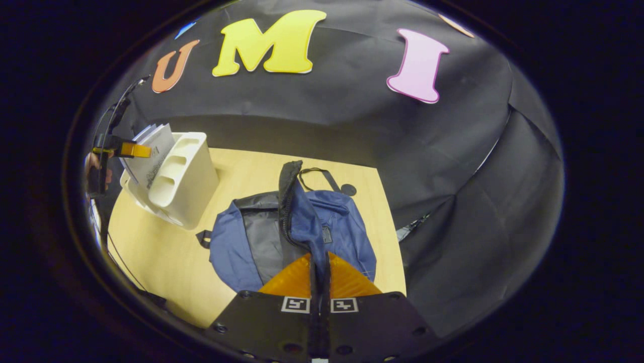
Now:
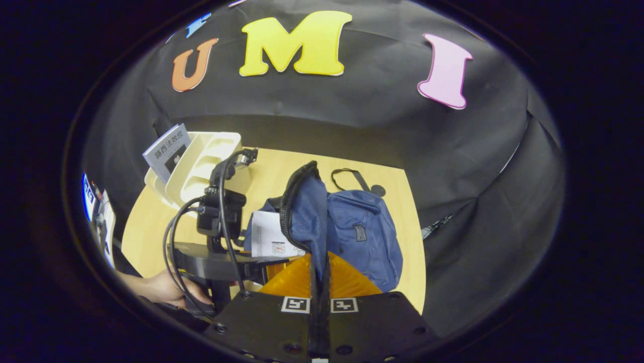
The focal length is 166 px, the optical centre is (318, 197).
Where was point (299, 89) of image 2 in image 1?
[268, 88]
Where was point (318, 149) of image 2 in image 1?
[285, 149]
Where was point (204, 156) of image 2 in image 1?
[170, 156]
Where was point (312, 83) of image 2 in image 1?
[281, 82]
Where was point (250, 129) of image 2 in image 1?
[219, 129]
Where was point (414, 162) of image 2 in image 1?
[386, 159]
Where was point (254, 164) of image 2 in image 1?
[222, 164]
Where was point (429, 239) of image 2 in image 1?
[408, 238]
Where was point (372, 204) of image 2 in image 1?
[337, 205]
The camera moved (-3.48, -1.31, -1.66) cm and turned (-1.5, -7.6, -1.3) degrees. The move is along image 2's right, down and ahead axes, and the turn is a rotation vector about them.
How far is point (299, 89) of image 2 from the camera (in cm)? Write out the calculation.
Match in image 1: (268, 88)
Lens distortion: too large to triangulate
Depth ≈ 40.0 cm
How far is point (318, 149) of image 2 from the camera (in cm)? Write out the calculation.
Match in image 1: (285, 149)
Lens distortion: too large to triangulate
Depth ≈ 61.8 cm
